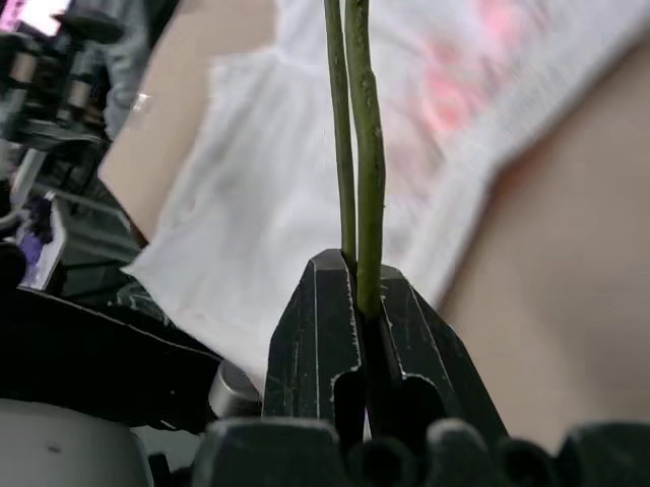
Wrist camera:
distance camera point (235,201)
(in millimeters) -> 359 millimeters
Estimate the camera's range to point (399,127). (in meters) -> 0.247 meters
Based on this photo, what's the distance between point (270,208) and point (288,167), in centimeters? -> 3.5 centimeters
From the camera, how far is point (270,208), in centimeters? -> 31.9 centimeters
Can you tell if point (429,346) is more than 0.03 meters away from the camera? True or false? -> true
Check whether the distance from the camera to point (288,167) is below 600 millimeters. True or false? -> true
